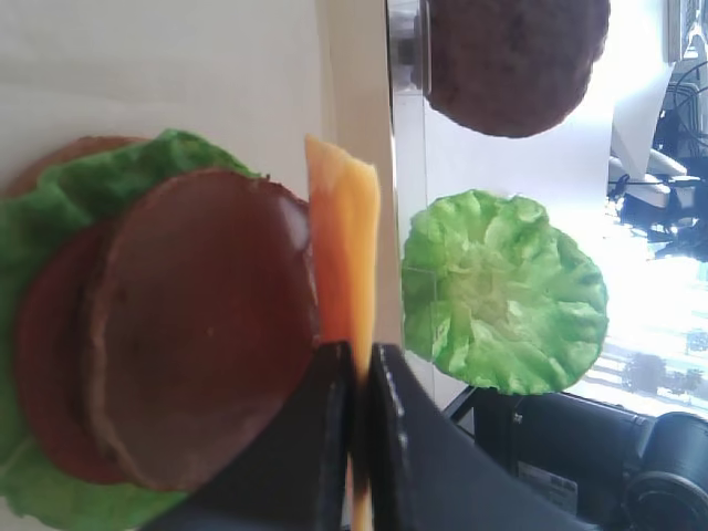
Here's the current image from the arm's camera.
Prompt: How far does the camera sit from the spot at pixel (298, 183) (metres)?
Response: 0.23

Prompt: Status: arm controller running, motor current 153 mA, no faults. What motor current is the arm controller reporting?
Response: 153 mA

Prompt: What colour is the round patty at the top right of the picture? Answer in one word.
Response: Brown

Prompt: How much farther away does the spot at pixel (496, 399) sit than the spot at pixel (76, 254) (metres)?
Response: 0.31

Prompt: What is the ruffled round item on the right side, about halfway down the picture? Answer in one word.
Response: Lettuce

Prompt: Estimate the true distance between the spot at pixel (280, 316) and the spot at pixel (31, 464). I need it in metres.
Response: 0.07

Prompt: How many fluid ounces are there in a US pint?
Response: 16 fluid ounces

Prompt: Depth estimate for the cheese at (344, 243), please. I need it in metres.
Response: 0.11

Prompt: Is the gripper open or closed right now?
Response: Closed on a thin slice

